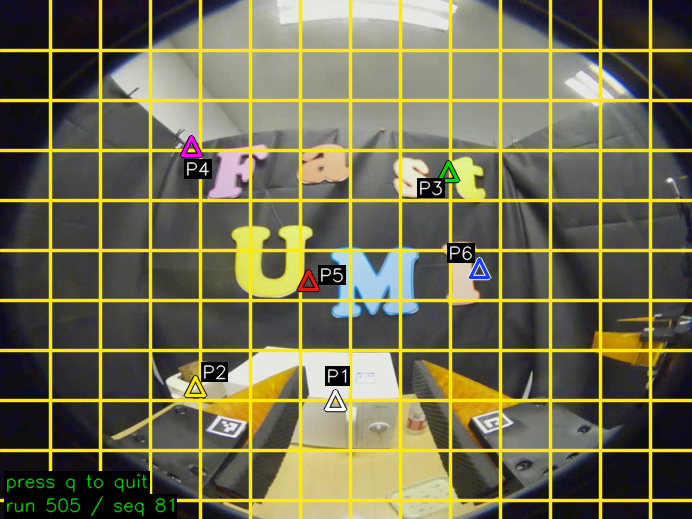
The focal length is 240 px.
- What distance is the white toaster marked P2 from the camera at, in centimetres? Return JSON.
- {"value_cm": 51.4}
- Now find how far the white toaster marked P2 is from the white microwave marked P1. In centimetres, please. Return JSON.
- {"value_cm": 48.2}
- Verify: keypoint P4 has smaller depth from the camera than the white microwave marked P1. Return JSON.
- {"value": false}
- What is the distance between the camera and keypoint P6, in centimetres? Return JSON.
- {"value_cm": 101.6}
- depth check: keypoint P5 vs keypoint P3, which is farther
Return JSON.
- {"value": "keypoint P3"}
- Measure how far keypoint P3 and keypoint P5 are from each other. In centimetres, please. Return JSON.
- {"value_cm": 101.3}
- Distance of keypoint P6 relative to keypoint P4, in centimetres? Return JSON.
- {"value_cm": 188.5}
